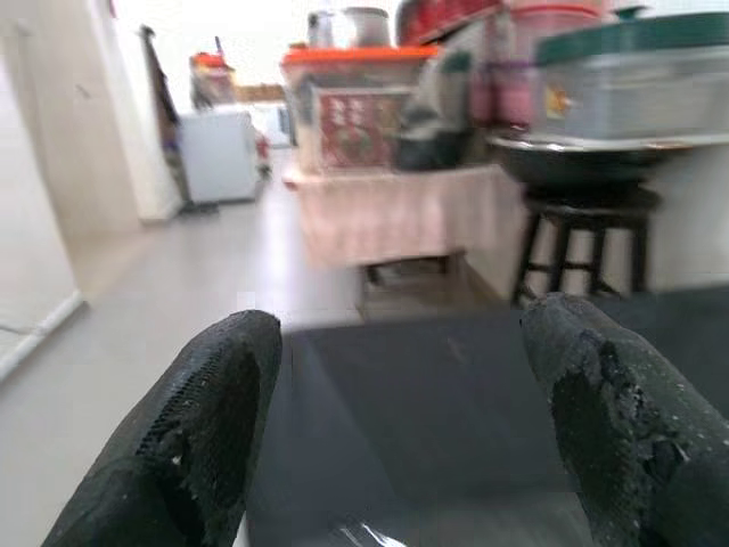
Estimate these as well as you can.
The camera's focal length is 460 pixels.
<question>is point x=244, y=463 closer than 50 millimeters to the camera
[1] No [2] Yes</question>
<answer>1</answer>
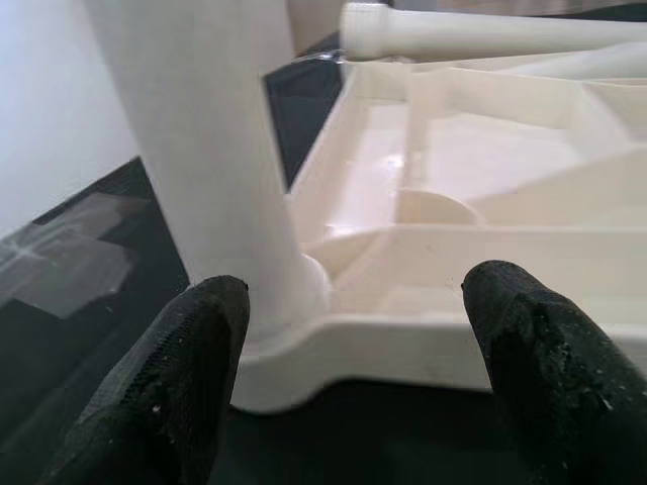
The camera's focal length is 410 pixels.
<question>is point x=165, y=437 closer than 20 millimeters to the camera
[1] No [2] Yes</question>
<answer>1</answer>
